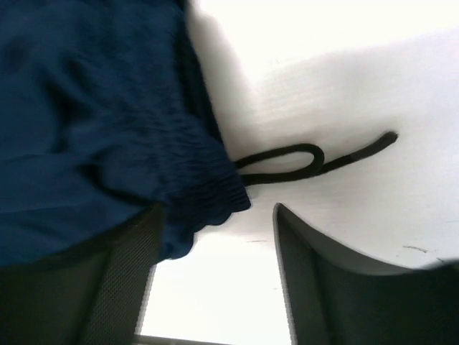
the gathered waistband at <208, 179> depth estimate ... 8 in
the thin dark drawstring at <308, 161> left or right of hand ... right
the thin dark drawstring at <308, 161> camera depth ... 7 in
